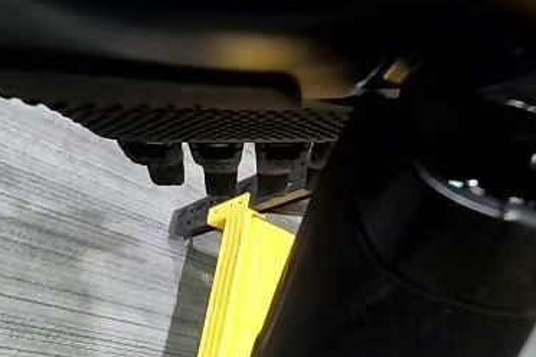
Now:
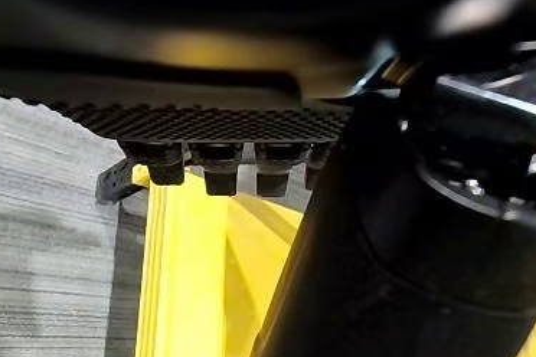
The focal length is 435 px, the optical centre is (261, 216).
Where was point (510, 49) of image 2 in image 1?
on the gripper
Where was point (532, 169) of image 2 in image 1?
on the gripper
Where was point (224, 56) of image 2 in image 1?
on the gripper
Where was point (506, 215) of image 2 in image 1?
on the gripper
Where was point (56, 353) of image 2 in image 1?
out of view
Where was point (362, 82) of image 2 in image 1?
on the gripper
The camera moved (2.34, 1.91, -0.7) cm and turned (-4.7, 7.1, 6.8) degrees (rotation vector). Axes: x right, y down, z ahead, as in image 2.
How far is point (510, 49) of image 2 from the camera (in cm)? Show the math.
In image 1: it moves with the camera, so can't triangulate
Estimated depth ≈ 5.4 cm
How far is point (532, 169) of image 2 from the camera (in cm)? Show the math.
In image 1: it moves with the camera, so can't triangulate
Estimated depth ≈ 5.8 cm
